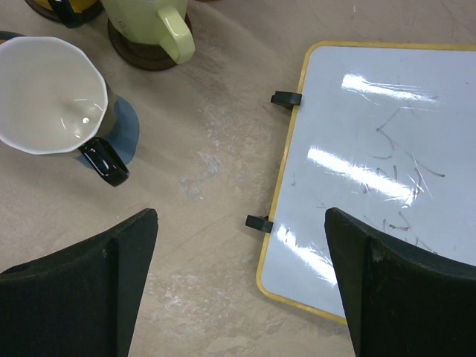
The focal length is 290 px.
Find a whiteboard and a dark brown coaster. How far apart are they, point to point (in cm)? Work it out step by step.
Whiteboard: pixel (382, 149), depth ~ 30.3 cm
Dark brown coaster: pixel (147, 57), depth ~ 32.0 cm
Difference in the image plane ~ 27.1 cm
Depth difference = 32.0 - 30.3 = 1.7 cm
Total distance = sqrt(difference in the image plane**2 + depth difference**2) = sqrt(27.1**2 + 1.7**2) = 27.2 cm
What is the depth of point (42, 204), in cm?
30.7
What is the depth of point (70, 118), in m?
0.311
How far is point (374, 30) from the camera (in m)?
0.391
